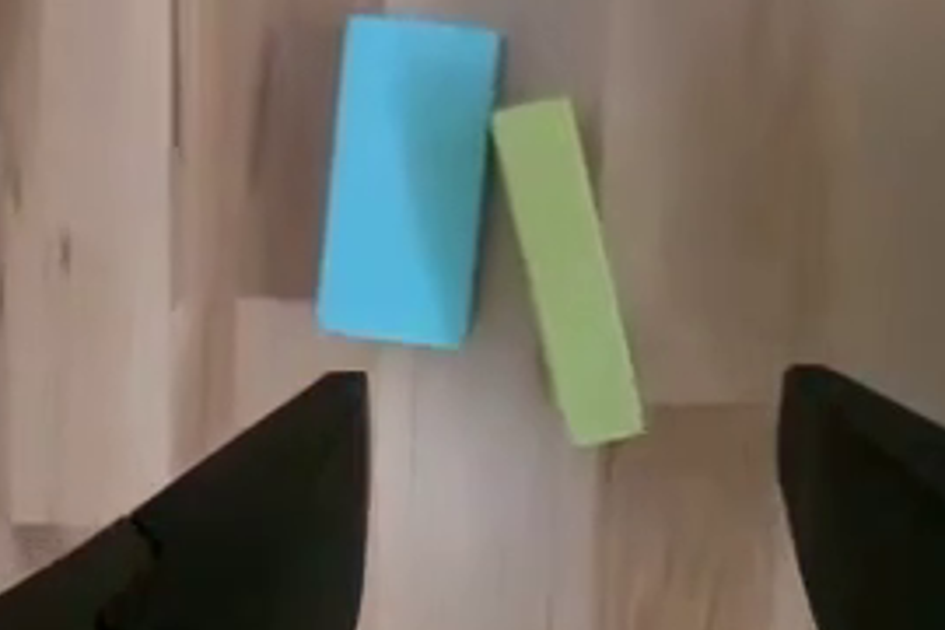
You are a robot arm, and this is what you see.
> How long is the thin green bar @ (572, 271) in reality? Use millimetres. No need to be exact. Number only.
62
> Check whether the thin green bar @ (572, 271) measures more than 37 millimeters from side to side.
No
> Checking: how far is the blue bar @ (407, 180) from my camera right now? Use millimetres. No need to be exact. Number only.
215
